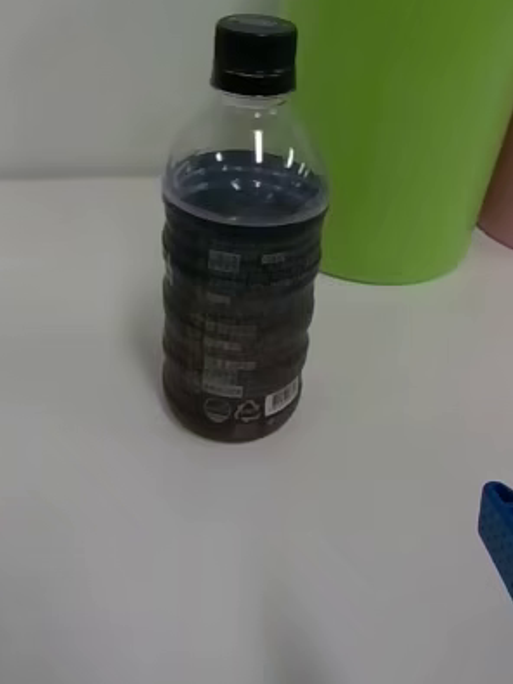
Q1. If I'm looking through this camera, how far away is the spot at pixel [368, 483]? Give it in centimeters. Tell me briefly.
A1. Along the camera's viewing axis, the spot at pixel [368, 483] is 30.8 centimeters out.

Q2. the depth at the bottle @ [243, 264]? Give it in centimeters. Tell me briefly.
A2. From where the picture was taken, the bottle @ [243, 264] is about 26.2 centimeters away.

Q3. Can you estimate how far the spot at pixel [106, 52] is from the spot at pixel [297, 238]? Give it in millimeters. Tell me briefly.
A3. Between the spot at pixel [297, 238] and the spot at pixel [106, 52], the distance is 314 millimeters.

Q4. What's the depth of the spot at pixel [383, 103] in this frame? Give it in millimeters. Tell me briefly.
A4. The spot at pixel [383, 103] sits 377 millimeters from the camera.

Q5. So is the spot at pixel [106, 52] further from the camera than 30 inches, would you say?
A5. No.

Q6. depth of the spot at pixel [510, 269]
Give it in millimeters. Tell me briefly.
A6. From the lens, the spot at pixel [510, 269] is about 487 millimeters away.

